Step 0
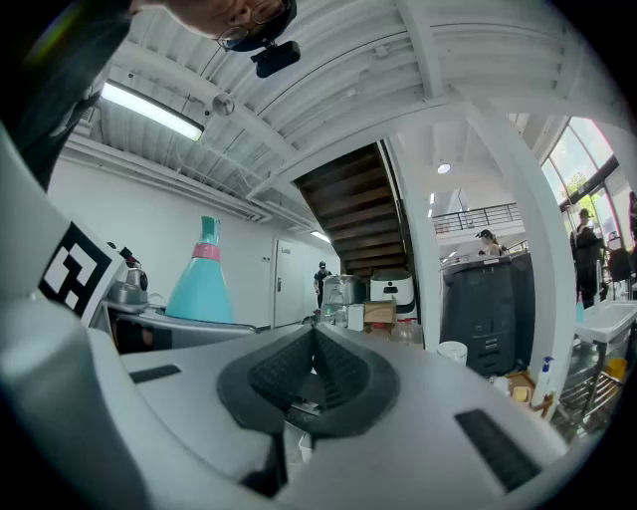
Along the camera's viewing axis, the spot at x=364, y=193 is 203 centimeters out.
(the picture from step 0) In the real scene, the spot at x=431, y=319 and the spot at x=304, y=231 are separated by 334 centimeters, point to point.
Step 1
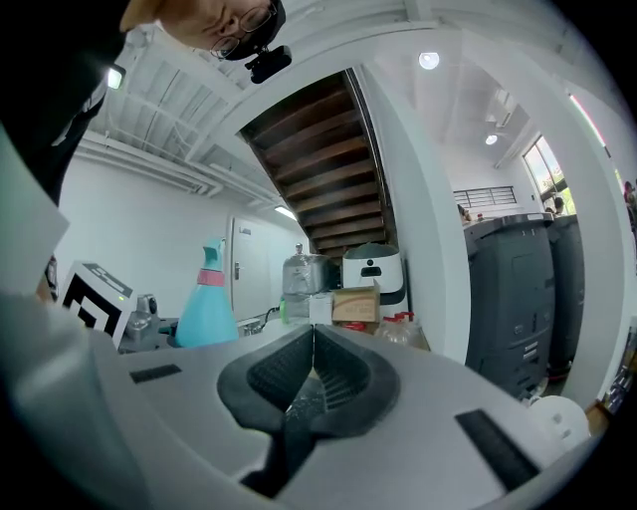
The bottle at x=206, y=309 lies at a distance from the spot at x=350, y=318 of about 98 centimeters.
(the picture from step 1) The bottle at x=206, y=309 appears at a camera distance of 12 centimeters.
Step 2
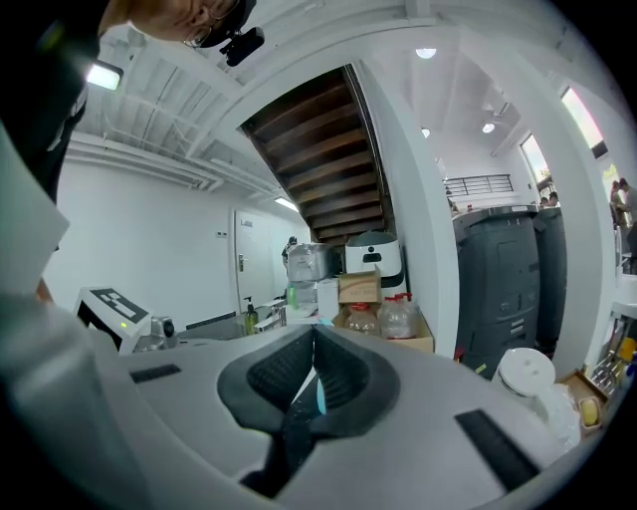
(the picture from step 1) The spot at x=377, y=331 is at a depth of 87 centimeters.
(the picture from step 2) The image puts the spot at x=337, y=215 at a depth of 238 centimeters.
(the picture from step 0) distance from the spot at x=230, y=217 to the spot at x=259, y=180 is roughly 94 centimeters
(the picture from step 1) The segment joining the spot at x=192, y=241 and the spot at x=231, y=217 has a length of 85 centimeters.
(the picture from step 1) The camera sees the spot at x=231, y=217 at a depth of 256 centimeters.
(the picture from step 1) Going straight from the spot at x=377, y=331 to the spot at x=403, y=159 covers 106 centimeters.
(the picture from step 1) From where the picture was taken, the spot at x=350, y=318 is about 95 centimeters away.
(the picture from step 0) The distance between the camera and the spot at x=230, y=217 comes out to 259 centimeters.
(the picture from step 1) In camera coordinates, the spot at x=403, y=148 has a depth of 63 centimeters.
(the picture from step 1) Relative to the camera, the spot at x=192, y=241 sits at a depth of 193 centimeters.
